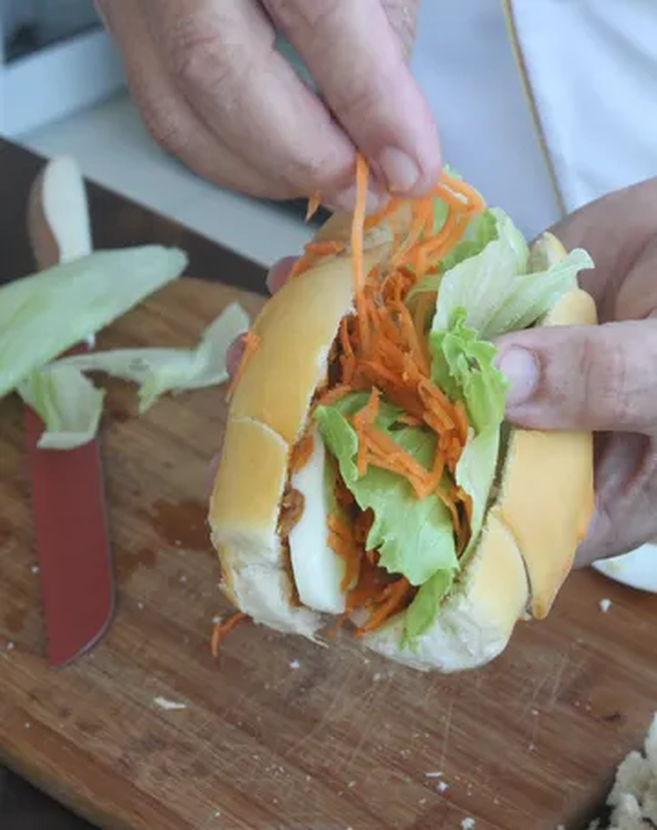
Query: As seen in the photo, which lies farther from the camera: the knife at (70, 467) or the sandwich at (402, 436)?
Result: knife
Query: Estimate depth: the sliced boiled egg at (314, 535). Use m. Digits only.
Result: 0.456
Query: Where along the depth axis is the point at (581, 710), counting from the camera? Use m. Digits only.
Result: 0.543
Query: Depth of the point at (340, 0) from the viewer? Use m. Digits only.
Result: 0.398
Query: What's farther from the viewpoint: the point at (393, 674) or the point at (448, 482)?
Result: point at (393, 674)
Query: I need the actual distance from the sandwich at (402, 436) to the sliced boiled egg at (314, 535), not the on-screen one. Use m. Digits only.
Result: 0.032
